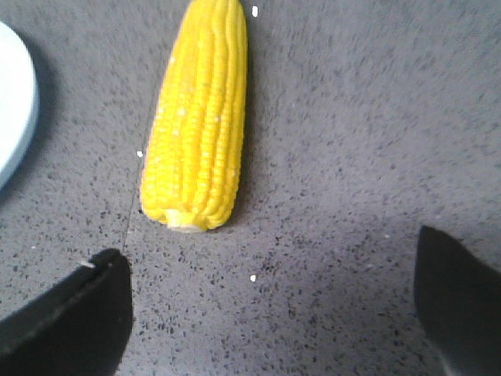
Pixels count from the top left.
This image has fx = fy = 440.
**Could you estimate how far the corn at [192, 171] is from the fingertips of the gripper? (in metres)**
Approximately 0.11m

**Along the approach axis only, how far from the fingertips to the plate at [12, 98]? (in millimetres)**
Approximately 190mm

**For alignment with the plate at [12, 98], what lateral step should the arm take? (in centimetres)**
17cm left

